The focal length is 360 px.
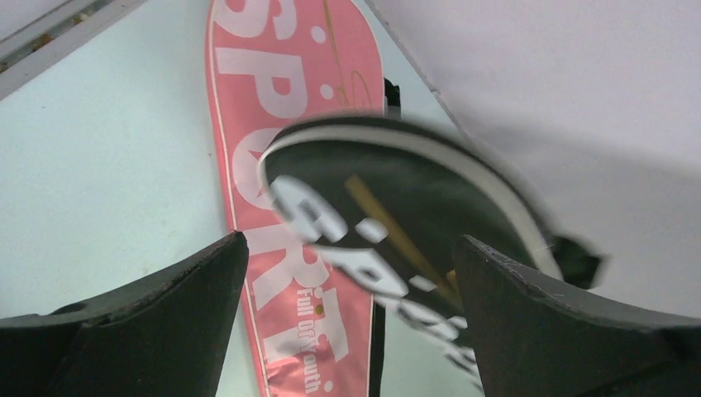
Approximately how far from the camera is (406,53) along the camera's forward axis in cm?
58.7

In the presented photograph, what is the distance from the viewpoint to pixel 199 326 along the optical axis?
0.343ft

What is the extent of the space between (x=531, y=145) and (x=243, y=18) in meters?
0.50

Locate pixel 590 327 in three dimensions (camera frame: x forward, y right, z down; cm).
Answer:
(6.4, 4.3, 2.3)

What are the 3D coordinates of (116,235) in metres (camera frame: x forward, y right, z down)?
(0.320, -0.215, 0.033)

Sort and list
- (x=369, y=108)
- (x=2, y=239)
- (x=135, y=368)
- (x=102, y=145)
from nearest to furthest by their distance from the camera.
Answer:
(x=135, y=368) → (x=2, y=239) → (x=102, y=145) → (x=369, y=108)

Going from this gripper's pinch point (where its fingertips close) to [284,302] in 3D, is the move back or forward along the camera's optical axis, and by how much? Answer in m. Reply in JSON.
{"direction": "forward", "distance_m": 0.236}

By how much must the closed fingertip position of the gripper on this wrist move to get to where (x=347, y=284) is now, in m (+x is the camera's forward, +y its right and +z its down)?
(0.288, -0.004, 0.087)

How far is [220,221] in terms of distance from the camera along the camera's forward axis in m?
0.37

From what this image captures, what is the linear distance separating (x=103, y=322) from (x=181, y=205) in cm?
31.6

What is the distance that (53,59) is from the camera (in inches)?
12.02

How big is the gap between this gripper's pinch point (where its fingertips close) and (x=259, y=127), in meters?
0.27

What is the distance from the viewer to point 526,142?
0.62 metres

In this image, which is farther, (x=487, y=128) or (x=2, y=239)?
(x=487, y=128)

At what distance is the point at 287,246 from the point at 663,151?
556 millimetres

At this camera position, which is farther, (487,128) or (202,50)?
(487,128)

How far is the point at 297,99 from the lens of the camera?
410mm

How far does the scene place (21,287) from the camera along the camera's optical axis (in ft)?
0.92

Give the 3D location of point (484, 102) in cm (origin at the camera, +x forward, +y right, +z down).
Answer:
(59.8, 22.1, -16.4)

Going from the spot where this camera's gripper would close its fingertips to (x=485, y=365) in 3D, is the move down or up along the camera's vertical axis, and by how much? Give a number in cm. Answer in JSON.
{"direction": "down", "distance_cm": 3.6}

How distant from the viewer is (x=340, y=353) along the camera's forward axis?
0.42 meters

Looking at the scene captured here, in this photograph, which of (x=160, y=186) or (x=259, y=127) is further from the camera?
(x=259, y=127)

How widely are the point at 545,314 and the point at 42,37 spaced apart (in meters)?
0.42

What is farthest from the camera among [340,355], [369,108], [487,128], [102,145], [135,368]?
[487,128]

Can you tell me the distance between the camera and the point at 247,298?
1.212ft

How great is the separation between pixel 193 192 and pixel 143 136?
0.228 feet
